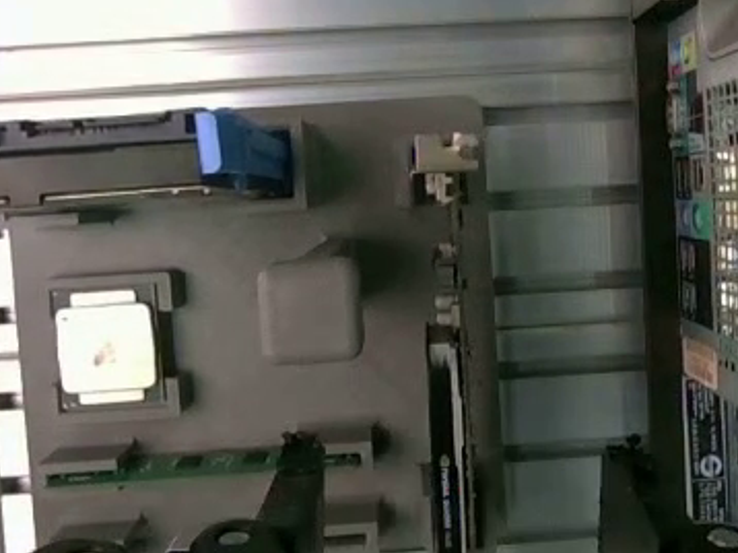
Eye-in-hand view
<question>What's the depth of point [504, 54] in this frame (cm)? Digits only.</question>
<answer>37.1</answer>
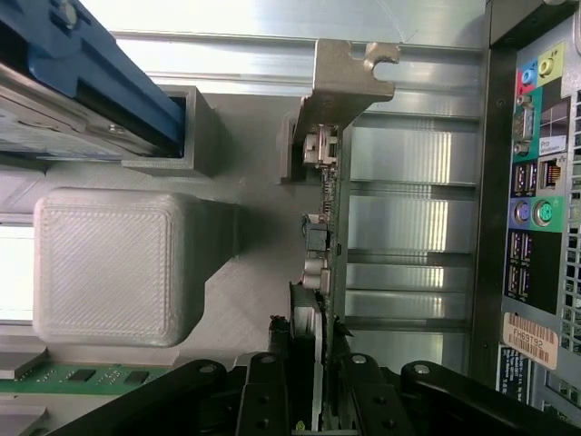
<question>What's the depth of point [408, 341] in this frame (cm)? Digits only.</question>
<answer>21.2</answer>
